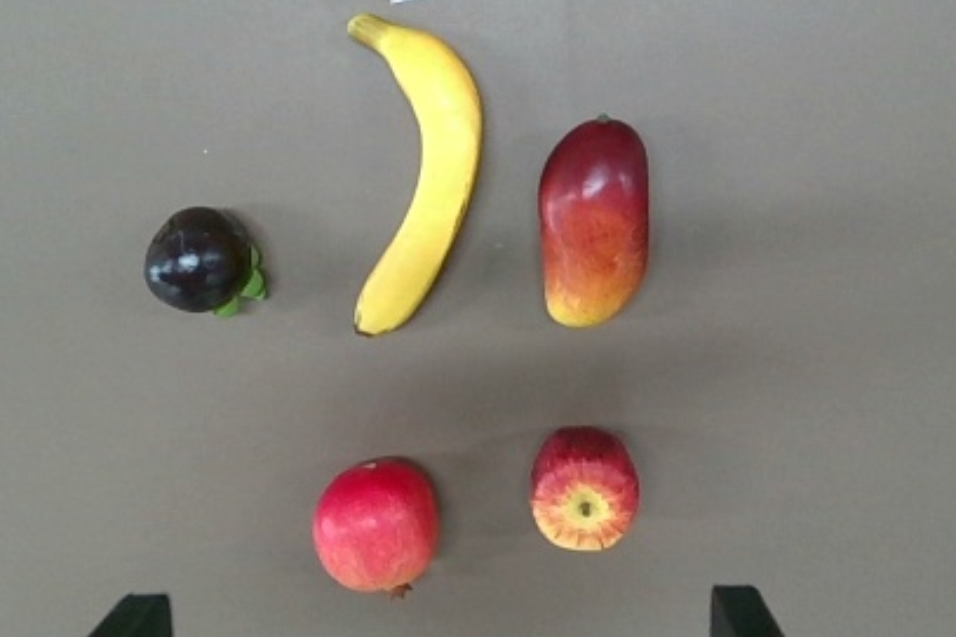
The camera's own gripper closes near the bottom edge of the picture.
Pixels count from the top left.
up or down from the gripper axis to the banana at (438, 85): up
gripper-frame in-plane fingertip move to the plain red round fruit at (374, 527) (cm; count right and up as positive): [-6.9, -12.7]
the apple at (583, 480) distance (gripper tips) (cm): 38.7
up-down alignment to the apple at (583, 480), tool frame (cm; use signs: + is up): -9.8
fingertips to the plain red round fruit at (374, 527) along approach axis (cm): 37.1
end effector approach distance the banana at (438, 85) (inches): 14.6
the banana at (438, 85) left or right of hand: left
